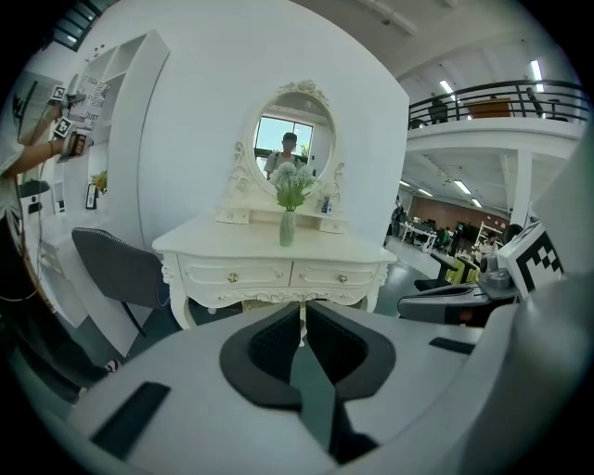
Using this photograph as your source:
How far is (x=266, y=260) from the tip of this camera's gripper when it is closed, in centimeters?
35.6

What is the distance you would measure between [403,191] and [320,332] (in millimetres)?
6236

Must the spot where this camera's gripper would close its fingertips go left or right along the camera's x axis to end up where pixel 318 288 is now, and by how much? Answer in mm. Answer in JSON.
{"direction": "right", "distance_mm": 77}

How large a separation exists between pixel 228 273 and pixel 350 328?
441 millimetres

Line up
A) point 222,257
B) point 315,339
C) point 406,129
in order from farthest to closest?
point 406,129 > point 222,257 > point 315,339

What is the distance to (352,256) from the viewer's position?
20.33 inches

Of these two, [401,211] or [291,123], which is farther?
[401,211]

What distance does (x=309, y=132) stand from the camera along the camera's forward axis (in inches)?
27.22

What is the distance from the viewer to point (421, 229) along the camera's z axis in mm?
4313

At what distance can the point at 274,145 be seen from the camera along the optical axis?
679 millimetres

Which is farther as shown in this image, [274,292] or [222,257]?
[274,292]

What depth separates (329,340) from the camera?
77 millimetres

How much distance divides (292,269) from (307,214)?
0.331m

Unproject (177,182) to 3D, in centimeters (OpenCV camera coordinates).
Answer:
(-67.1, -29.5, 61.1)

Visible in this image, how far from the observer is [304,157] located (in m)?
0.738

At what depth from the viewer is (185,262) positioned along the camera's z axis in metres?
0.375

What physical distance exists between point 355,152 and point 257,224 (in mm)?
738

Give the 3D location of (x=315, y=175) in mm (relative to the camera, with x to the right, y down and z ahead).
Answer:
(102, -350, 785)

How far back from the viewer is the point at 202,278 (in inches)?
15.66

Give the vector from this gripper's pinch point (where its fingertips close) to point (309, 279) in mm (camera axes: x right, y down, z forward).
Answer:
(37, 119, 409)

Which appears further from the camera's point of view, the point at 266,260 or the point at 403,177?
the point at 403,177

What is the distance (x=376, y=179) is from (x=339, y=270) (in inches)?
29.21

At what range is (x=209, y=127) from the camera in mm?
558

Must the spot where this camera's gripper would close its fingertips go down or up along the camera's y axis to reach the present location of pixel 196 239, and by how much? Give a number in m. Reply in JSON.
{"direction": "up", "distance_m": 0.036}

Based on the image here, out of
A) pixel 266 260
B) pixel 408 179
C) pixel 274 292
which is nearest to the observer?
pixel 266 260

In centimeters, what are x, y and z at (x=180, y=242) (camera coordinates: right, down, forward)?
(-38.9, 2.5, 38.4)

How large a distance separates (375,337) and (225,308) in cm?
123.3
